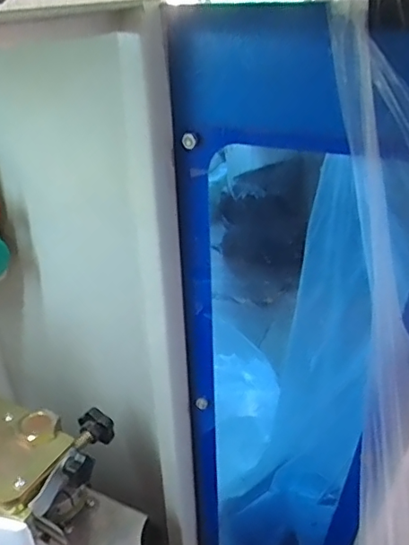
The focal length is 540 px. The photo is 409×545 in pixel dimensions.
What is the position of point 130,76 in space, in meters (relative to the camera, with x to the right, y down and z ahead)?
(-0.048, -0.127, 0.360)

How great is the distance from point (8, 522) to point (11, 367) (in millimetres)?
237

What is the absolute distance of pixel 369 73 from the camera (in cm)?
30.7

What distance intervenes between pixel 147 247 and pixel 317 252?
13.0 cm

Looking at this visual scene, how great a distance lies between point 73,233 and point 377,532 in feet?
1.20

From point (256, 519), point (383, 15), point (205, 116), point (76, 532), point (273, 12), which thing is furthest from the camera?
point (256, 519)

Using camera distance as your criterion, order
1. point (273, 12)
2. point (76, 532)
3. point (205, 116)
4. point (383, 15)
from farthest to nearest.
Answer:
point (76, 532) → point (205, 116) → point (273, 12) → point (383, 15)

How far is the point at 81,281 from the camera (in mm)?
494

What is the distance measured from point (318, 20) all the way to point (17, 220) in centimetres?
32.9

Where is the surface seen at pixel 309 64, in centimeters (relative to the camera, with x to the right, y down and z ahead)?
(6.2, -12.3, 32.8)

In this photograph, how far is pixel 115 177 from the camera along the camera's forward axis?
1.333 ft

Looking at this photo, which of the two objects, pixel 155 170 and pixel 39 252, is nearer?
pixel 155 170

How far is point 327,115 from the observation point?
333 millimetres

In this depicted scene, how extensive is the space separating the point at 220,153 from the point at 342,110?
9.2cm

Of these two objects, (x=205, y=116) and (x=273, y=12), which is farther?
(x=205, y=116)

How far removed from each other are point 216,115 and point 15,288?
12.01 inches

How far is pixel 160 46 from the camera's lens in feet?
1.20

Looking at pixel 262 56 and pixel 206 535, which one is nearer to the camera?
pixel 262 56

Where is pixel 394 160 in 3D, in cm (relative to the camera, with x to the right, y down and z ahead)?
(11.2, -6.5, 32.3)

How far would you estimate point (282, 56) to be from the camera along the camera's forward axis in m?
0.34

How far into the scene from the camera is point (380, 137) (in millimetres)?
319

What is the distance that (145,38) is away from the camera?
35.1 cm

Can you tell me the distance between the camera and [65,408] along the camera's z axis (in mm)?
624
